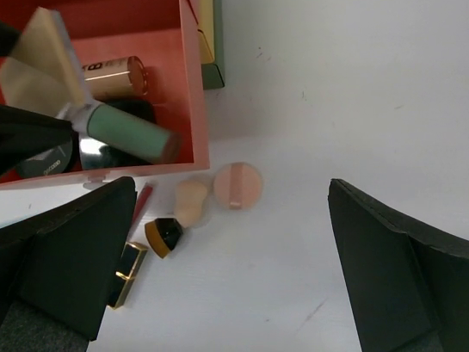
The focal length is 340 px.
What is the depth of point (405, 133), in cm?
42.3
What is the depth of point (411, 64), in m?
0.446
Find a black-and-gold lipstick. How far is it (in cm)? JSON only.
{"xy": [126, 274], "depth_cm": 39.9}
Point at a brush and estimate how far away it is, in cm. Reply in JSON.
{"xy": [164, 235], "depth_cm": 40.2}
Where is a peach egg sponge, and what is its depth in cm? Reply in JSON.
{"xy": [191, 200], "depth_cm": 40.8}
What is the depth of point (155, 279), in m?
0.413
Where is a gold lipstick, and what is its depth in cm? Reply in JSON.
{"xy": [114, 75], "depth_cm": 28.8}
